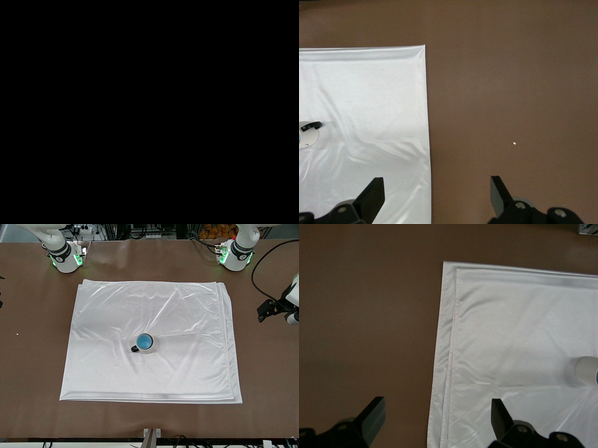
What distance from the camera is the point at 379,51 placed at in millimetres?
616

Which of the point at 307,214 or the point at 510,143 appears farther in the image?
the point at 510,143

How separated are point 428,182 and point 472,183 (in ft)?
0.519

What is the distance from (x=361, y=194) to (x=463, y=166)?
556 millimetres

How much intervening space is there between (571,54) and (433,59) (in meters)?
0.486

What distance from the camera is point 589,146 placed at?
0.648 meters

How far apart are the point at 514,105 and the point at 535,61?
0.551ft

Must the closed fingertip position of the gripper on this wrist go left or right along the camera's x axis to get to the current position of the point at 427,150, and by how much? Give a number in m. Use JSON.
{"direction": "left", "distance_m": 0.067}

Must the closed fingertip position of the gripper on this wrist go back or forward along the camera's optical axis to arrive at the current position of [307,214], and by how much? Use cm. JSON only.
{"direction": "back", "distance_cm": 6.6}

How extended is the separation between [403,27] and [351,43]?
0.186 metres

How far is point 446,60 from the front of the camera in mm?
626

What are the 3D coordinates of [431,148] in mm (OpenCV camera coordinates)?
(-66, 126, 642)

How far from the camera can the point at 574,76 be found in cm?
63.4

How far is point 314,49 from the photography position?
611 mm

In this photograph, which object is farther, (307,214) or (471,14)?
(471,14)

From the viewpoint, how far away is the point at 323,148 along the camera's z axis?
629 millimetres

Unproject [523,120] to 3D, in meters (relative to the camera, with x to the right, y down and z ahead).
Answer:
(0.260, 0.026, 0.640)

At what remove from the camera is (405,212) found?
651 mm

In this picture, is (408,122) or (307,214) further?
(408,122)

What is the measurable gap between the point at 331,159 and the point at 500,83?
0.650 meters

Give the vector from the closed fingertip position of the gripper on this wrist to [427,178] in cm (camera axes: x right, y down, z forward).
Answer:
(-6.9, 17.8, 48.2)

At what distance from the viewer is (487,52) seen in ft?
2.054

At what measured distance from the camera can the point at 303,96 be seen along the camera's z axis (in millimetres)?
616

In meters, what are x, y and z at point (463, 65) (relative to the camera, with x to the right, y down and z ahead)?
(0.047, -0.164, 0.628)

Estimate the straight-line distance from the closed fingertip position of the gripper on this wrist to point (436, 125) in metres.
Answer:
0.475
